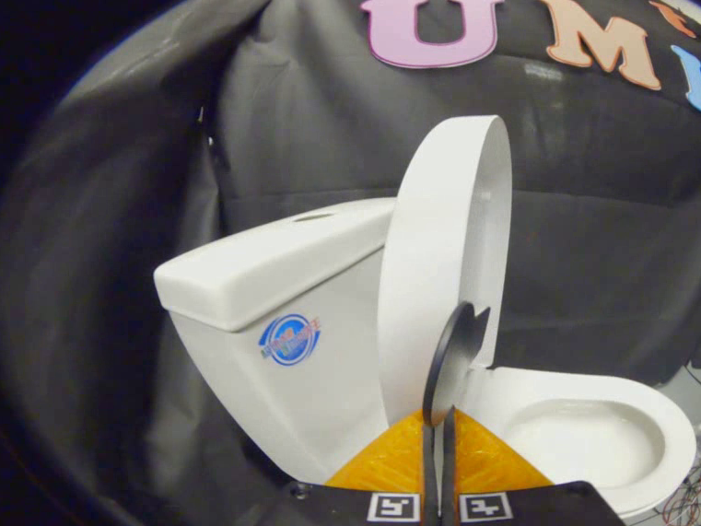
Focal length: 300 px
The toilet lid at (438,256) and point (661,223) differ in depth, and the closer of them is the toilet lid at (438,256).
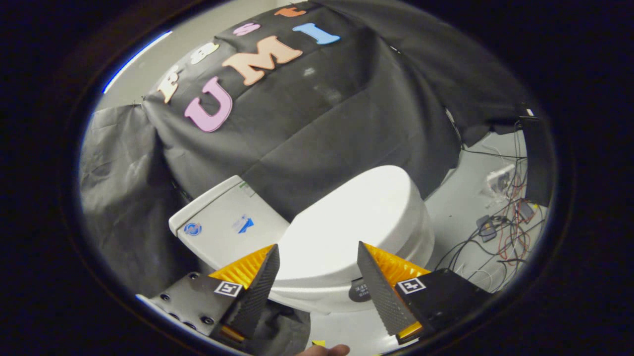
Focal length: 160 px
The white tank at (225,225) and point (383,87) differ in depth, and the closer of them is the white tank at (225,225).
